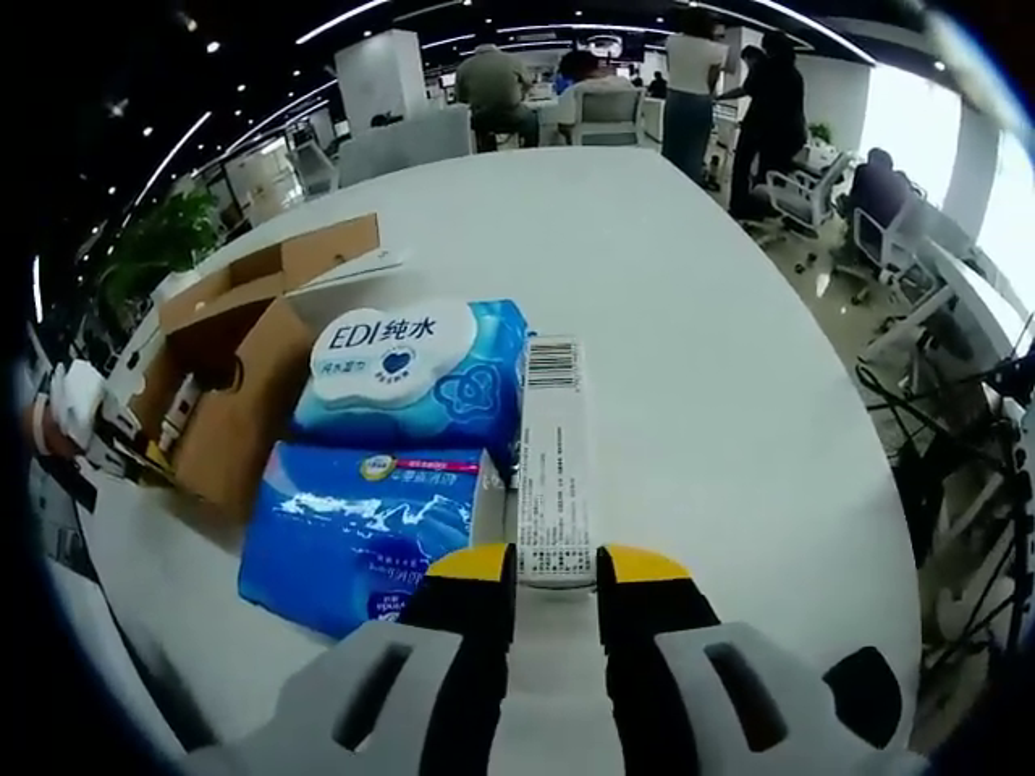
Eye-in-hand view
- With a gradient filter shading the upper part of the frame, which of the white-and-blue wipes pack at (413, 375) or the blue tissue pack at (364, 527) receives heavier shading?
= the white-and-blue wipes pack
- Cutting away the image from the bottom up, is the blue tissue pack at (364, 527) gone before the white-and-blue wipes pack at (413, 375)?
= yes
